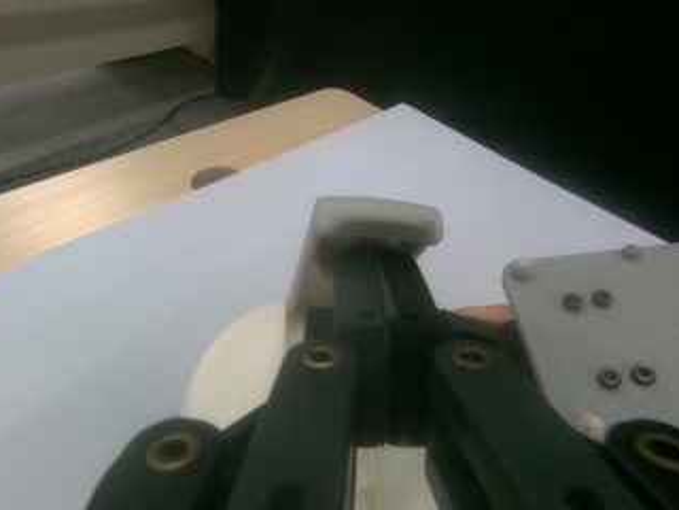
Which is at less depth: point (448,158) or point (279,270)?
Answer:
point (279,270)
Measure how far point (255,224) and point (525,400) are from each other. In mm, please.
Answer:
302
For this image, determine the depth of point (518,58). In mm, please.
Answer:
711
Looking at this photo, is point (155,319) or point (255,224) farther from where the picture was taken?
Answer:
point (255,224)
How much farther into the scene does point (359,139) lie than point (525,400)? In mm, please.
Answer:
404
